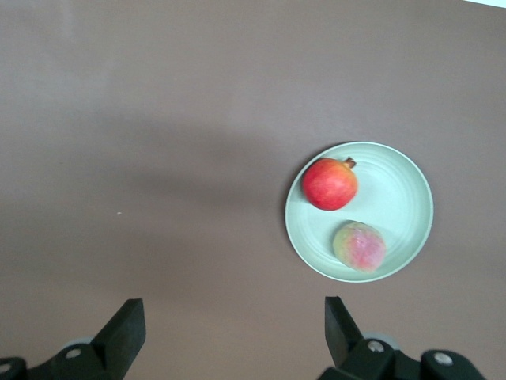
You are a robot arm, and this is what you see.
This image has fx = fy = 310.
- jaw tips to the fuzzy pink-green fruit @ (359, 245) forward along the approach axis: 0.27 metres.
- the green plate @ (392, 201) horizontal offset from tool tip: Right by 0.23 metres.
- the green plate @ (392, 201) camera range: 0.49 metres.
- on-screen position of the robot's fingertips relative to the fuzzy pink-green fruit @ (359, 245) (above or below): Below.
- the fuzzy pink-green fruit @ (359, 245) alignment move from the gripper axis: Right by 0.16 metres, down by 0.05 metres.
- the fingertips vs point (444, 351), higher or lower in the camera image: Higher.
